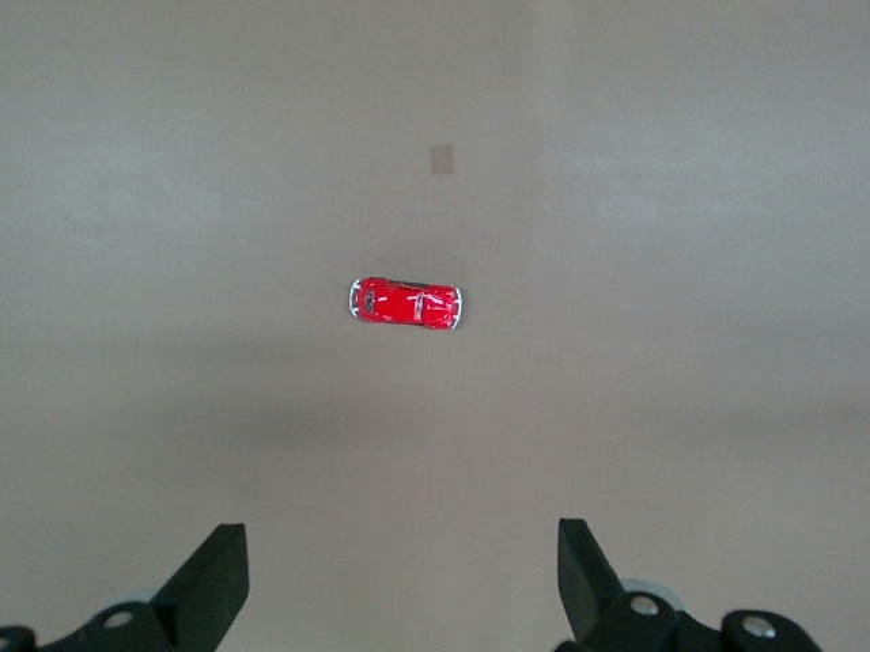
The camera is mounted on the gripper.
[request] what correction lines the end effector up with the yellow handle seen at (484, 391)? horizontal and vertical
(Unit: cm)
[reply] I can't see the yellow handle here.
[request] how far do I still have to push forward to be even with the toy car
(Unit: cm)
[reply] Ignoring sideways offset, the toy car is ahead of the fingertips along the gripper's pointing direction by 38.4 centimetres.
